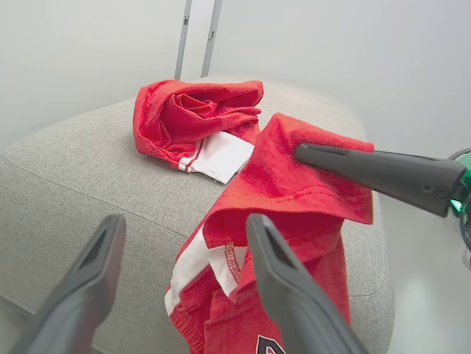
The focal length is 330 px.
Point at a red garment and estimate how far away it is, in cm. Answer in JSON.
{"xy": [186, 112], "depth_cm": 39.3}
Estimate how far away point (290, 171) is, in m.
0.18
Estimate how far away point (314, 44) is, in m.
1.19
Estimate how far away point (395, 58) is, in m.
1.09
